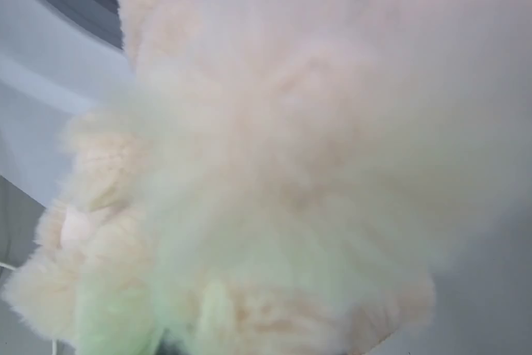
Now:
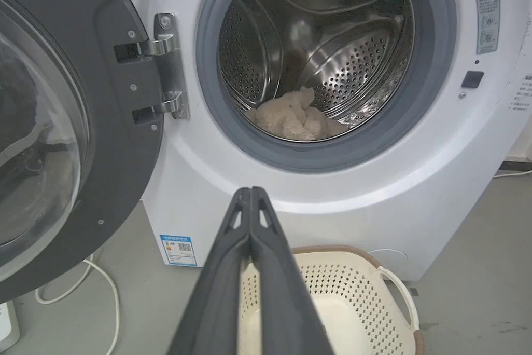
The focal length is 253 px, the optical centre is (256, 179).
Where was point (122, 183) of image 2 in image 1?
out of view
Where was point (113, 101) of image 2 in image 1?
out of view
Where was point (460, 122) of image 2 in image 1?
out of view
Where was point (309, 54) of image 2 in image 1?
out of view
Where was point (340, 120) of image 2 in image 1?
out of view
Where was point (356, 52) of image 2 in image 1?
out of view
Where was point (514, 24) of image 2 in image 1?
out of view
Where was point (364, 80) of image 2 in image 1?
out of view
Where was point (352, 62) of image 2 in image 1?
out of view
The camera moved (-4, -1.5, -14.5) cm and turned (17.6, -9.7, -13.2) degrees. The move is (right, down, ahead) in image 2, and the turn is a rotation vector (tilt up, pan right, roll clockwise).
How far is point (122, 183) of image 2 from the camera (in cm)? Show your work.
In image 1: out of view, so can't triangulate
Depth: about 35.0 cm
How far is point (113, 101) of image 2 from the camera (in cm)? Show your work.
In image 1: out of view, so can't triangulate
Depth: about 29.5 cm
